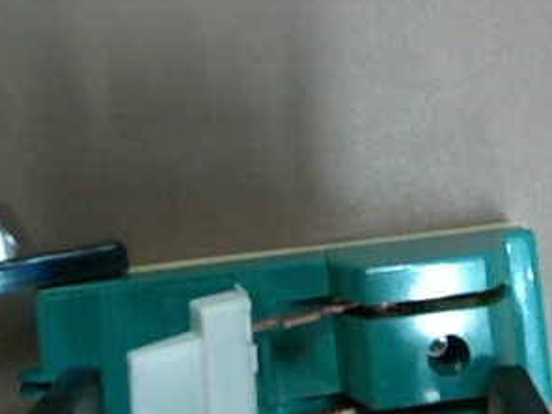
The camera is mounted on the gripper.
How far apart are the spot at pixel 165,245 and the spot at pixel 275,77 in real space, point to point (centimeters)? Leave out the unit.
5.4
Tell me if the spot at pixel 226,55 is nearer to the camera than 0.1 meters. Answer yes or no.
No.
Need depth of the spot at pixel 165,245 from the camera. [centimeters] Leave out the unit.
19.7
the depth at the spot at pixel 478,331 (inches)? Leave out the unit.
6.0
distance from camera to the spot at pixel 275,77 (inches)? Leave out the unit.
7.6
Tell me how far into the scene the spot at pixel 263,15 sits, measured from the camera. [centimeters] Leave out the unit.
19.3
